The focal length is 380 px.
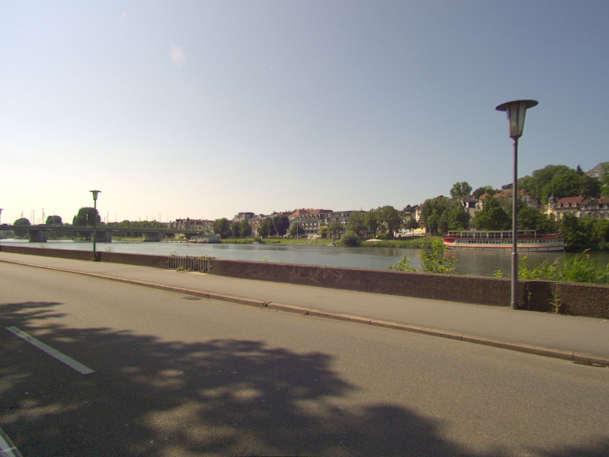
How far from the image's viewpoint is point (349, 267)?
1087 cm

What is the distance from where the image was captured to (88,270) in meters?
16.4

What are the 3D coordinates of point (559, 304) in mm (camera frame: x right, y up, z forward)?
(4917, -1438, 7720)

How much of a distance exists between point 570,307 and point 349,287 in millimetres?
4858

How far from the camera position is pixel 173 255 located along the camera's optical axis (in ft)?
57.2

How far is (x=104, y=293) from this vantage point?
406 inches

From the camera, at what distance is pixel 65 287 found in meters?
11.2

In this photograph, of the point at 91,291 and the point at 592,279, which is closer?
the point at 592,279

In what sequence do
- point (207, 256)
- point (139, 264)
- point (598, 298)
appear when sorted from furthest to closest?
point (139, 264) → point (207, 256) → point (598, 298)

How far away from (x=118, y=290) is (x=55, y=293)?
161 cm

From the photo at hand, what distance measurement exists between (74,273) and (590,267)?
17.5m

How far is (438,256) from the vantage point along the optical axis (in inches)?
440

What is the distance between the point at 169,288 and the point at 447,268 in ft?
25.9

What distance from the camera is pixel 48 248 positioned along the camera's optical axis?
99.7 ft

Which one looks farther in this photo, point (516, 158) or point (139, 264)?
point (139, 264)

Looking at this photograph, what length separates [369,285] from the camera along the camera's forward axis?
10270 mm

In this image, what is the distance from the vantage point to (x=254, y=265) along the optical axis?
42.5 ft

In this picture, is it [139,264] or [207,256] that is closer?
[207,256]

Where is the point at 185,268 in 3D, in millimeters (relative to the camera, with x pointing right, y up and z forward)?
(-4958, -1616, 15554)

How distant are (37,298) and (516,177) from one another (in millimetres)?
11225

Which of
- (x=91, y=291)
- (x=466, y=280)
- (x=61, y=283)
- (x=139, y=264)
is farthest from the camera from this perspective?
(x=139, y=264)

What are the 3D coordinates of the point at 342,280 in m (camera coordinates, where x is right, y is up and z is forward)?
(1.06, -1.43, 10.82)

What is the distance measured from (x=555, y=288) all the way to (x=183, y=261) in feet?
41.7
